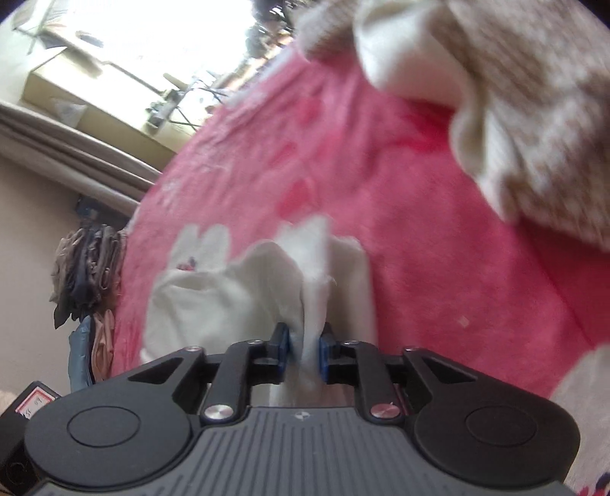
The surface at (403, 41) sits 15.2 centimeters from the camera.
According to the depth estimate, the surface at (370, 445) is 4.8 centimeters from the camera.
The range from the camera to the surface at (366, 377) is 7.3 centimeters.
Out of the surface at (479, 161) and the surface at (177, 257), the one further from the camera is the surface at (177, 257).
